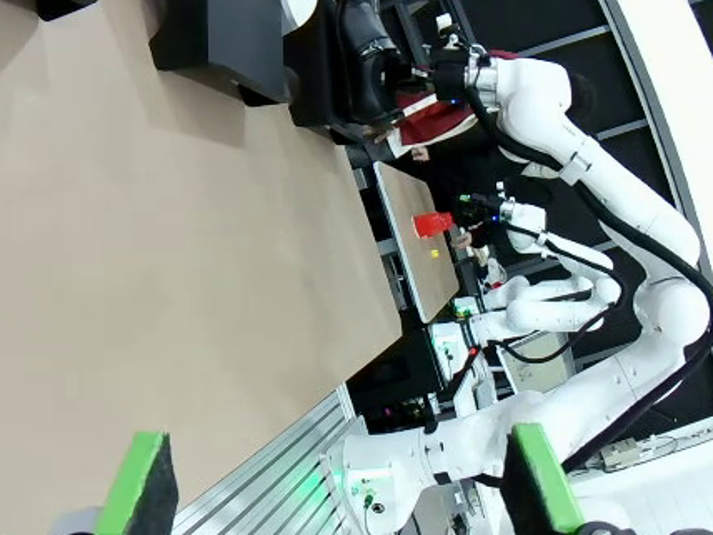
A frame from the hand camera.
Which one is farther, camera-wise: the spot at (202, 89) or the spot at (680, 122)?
spot at (680, 122)
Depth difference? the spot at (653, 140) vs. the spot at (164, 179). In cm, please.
352.8
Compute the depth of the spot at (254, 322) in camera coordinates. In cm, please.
63.7
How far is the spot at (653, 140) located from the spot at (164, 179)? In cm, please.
435.6
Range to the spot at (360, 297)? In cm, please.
104.0
